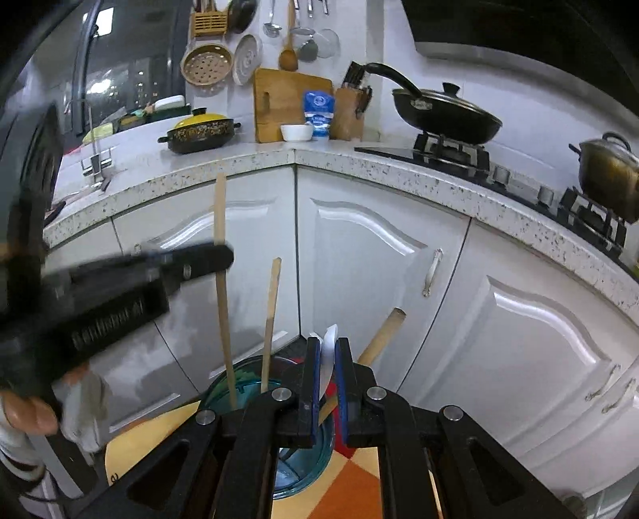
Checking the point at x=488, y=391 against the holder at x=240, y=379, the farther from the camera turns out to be the point at x=488, y=391.
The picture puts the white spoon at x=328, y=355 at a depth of 117 millimetres.
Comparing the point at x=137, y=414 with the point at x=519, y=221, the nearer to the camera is the point at x=519, y=221.
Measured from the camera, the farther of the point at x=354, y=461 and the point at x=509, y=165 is the point at x=509, y=165.
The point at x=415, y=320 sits 518 millimetres from the camera.
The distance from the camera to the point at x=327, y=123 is 738 millimetres.
